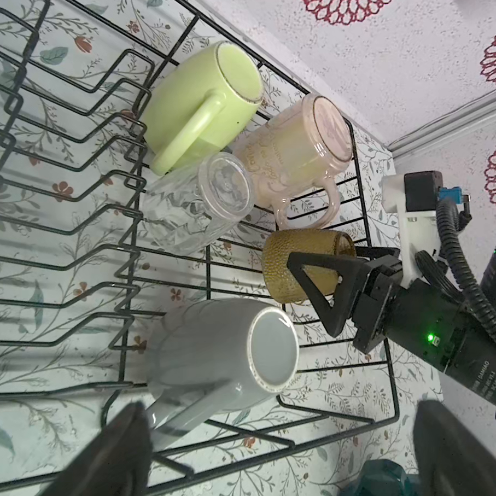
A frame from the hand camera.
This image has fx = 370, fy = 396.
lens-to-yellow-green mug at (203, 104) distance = 29.6 centimeters
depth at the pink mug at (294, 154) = 37.0 centimeters
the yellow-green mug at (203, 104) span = 11.5 centimeters
